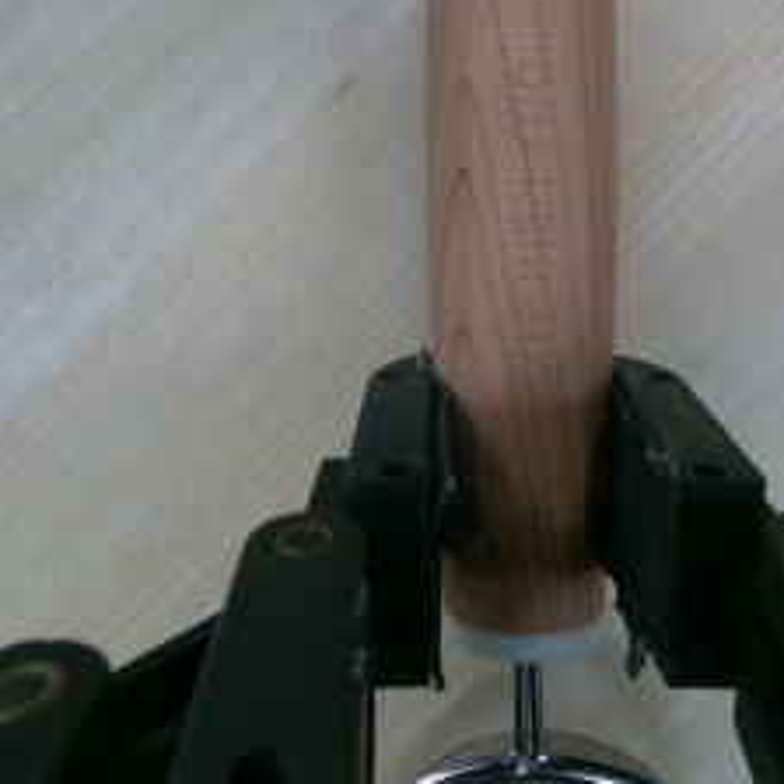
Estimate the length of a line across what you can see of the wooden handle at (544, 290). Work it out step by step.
True span: about 2.3 cm
Endpoints: (432, 290), (614, 290)
Apparent span = 614 - 432 = 182 px
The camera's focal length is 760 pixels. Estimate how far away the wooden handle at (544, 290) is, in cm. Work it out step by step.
Distance = focal length * true span / apparent span = 760 * 2.3 / 182 = 9.6 cm
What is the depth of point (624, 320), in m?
0.13
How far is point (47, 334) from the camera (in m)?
0.12
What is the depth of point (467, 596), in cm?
9.8
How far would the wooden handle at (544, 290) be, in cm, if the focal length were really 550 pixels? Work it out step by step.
Distance = focal length * true span / apparent span = 550 * 2.3 / 182 = 7.0 cm
